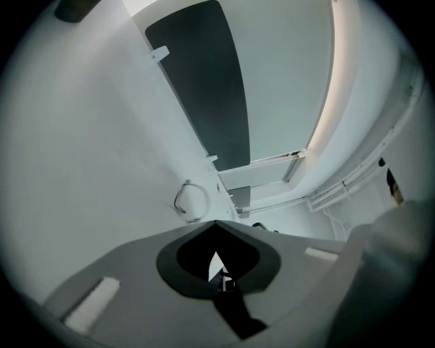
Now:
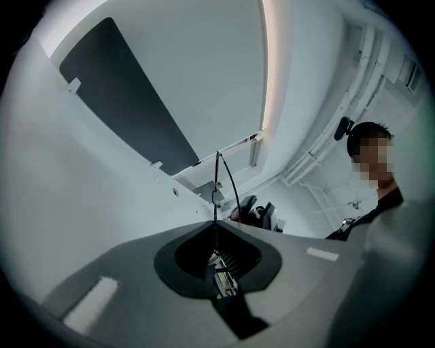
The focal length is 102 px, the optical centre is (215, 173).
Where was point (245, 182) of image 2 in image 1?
[273, 195]
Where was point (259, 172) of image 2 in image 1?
[290, 190]
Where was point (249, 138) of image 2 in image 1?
[291, 153]
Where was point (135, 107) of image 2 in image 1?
[218, 96]
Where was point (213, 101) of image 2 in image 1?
[276, 112]
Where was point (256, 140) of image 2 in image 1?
[298, 157]
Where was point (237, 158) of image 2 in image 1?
[274, 170]
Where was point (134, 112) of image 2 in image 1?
[215, 100]
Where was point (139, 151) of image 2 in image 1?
[201, 139]
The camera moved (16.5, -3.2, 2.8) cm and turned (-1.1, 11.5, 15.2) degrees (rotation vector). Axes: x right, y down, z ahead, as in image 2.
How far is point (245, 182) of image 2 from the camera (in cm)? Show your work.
In image 1: (273, 195)
Lens distortion: too large to triangulate
Estimated depth ≈ 136.8 cm
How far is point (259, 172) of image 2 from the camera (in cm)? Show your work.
In image 1: (290, 190)
Lens distortion: too large to triangulate
Estimated depth ≈ 134.4 cm
